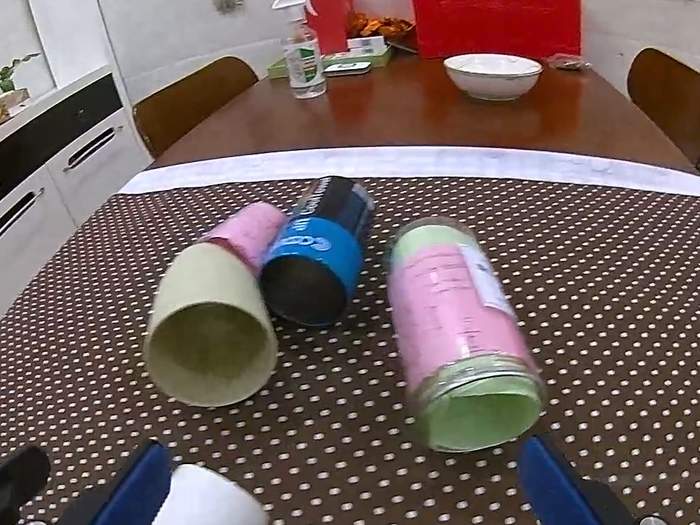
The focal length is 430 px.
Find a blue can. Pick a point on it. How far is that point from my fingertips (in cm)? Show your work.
Where the fingertips would meet: at (348, 437), depth ≈ 12.9 cm
Blue can: at (313, 266), depth ≈ 27.1 cm
Forward = object depth − fingertip depth = 27.1 − 12.9 = 14.2 cm
Right of the fingertips ≈ -2.1 cm
Down from the fingertips ≈ -6.9 cm
Total distance = √(forward² + right² + down²) = √(14.2² + (-2.1)² + (-6.9)²) = 15.9 cm
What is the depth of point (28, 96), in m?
0.922
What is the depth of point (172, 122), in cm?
78.7
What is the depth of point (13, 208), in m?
0.949
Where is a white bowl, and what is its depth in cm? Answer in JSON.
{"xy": [491, 77], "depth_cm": 56.6}
